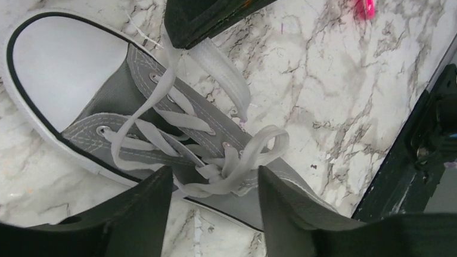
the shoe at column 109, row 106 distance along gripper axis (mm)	32
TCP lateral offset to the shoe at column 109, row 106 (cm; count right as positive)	-6
